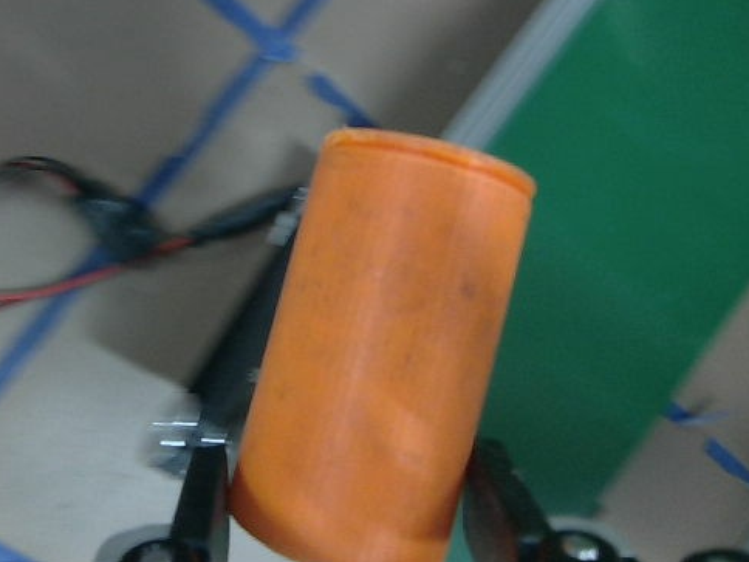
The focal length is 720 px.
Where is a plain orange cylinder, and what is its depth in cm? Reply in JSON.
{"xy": [386, 316], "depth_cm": 13.4}
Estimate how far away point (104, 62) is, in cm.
29.2
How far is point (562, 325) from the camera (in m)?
0.288
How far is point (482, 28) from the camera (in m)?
0.340
